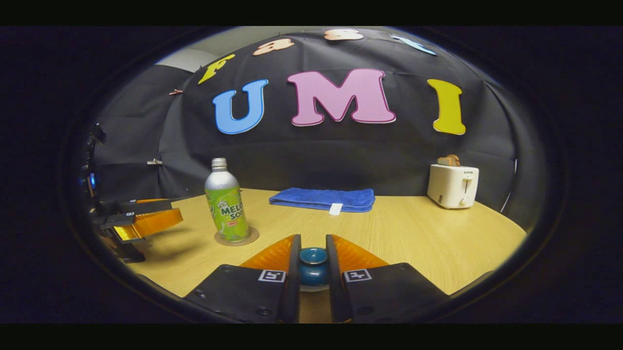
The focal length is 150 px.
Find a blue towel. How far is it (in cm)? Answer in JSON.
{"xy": [293, 197], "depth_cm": 50.5}
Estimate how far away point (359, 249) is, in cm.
10.8
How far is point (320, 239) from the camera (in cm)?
26.7
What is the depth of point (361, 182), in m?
0.533
